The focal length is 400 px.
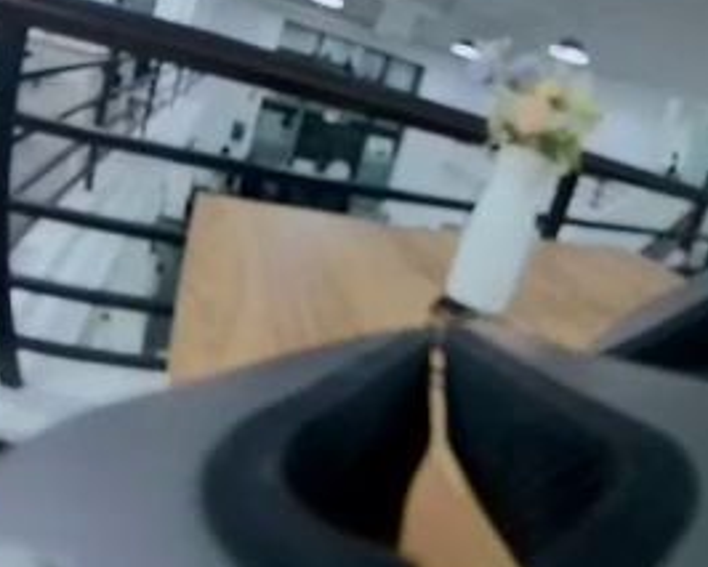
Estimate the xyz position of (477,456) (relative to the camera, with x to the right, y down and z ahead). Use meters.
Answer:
(0.028, 0.043, 0.098)

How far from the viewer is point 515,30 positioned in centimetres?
511.1

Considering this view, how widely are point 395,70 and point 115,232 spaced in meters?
6.34

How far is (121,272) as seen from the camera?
5.699 feet

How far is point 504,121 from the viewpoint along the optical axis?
0.45m

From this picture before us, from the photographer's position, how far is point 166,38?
59.9 cm

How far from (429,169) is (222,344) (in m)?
7.01

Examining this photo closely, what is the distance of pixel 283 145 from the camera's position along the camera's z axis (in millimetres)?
6855

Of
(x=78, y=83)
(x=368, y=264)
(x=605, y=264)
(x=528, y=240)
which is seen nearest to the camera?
(x=528, y=240)

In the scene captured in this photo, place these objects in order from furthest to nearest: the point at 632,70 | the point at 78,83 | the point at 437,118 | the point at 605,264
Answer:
the point at 632,70
the point at 78,83
the point at 605,264
the point at 437,118

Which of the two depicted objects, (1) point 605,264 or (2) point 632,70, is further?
(2) point 632,70

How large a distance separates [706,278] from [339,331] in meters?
0.35

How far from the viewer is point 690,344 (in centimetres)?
13.8

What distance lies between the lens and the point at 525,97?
0.44m

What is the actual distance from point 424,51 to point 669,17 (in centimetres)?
397.5

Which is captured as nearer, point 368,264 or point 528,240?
point 528,240

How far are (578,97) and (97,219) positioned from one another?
88.9cm

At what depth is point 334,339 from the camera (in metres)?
0.44

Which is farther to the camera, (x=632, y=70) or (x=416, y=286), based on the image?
(x=632, y=70)

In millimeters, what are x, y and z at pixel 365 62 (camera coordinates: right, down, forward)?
(100, -3616, 5978)

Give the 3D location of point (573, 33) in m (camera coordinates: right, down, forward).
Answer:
(3.205, -3.499, 4.448)

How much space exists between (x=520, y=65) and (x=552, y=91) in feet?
0.27

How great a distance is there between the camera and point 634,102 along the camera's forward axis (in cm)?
454.0
